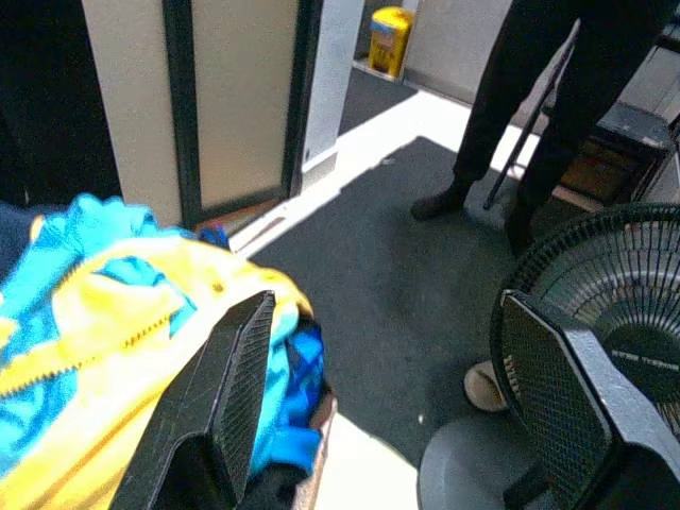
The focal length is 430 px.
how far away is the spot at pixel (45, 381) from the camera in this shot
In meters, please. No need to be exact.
0.21 m

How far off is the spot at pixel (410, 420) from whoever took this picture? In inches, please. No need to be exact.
31 in

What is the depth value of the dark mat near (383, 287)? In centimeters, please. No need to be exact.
100 cm

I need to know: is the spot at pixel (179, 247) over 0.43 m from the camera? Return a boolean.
False

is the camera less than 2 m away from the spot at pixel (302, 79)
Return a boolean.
True

